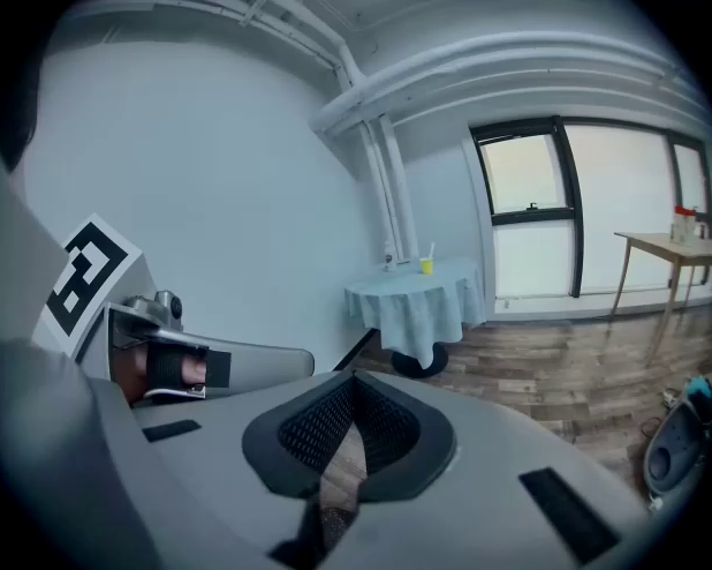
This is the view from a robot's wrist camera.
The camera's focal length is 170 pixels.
The depth of the spot at x=395, y=225 is one hundred forty-two centimetres.
With the spot at x=470, y=295 set to zero depth, the spot at x=386, y=220 sits at seventy centimetres.
The scene depth at the spot at x=467, y=204 is one hundred twenty-three centimetres.
